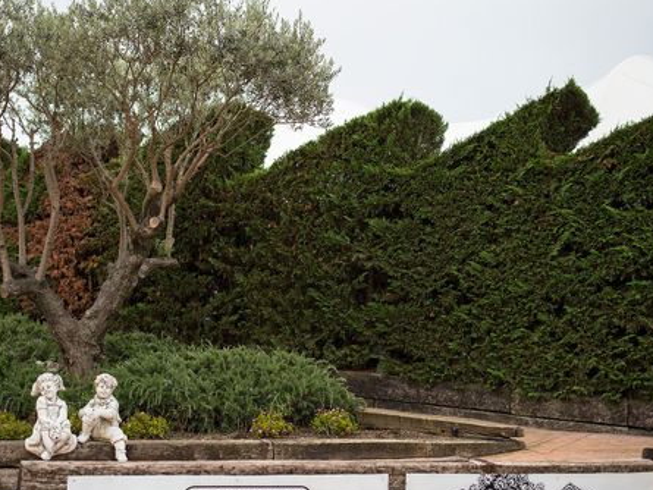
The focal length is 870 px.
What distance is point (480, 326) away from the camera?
10.4 m

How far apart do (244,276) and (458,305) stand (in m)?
3.24

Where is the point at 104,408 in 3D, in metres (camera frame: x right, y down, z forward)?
(-1.57, 1.16, 6.14)

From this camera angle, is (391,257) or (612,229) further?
(391,257)

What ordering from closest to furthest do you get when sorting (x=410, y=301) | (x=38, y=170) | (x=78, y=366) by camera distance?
(x=78, y=366)
(x=410, y=301)
(x=38, y=170)

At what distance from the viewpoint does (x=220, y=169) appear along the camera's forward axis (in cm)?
1311

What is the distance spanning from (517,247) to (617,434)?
2.39 meters

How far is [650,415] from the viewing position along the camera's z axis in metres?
9.12

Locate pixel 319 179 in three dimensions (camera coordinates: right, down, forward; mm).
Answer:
(-101, -894, 12013)

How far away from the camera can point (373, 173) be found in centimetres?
1165

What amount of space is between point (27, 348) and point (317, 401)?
3.50 metres

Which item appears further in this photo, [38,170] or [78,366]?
[38,170]

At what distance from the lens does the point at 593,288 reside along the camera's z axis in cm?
951

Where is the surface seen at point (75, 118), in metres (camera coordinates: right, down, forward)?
(-3.01, -1.52, 10.51)

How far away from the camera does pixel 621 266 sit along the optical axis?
9345 millimetres

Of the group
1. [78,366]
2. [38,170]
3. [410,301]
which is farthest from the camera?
[38,170]

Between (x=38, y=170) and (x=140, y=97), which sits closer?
(x=140, y=97)

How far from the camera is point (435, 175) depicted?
1115 centimetres

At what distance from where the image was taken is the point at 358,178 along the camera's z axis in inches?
464

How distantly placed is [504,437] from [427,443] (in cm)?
105

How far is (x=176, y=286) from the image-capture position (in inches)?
506

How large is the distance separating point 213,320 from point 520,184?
491 centimetres

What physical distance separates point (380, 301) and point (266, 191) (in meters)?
2.45
